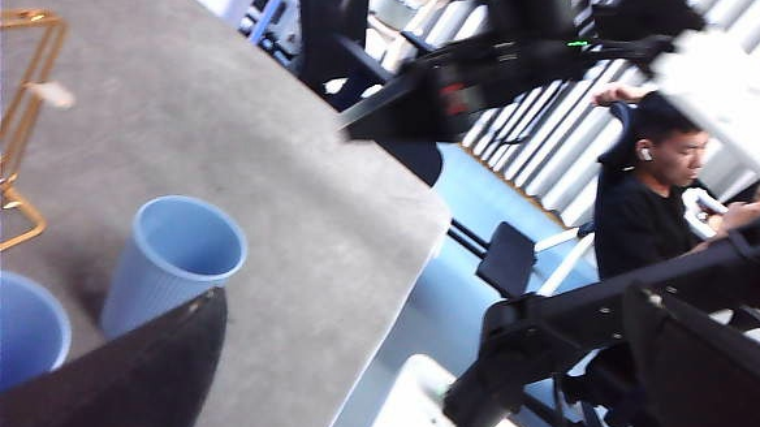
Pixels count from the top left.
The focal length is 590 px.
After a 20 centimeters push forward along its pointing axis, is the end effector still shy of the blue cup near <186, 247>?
Yes.
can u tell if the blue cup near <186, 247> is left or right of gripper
Left.
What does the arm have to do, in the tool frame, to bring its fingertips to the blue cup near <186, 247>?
19.8 centimeters to the left, 14.9 centimeters down, 32.7 centimeters forward.
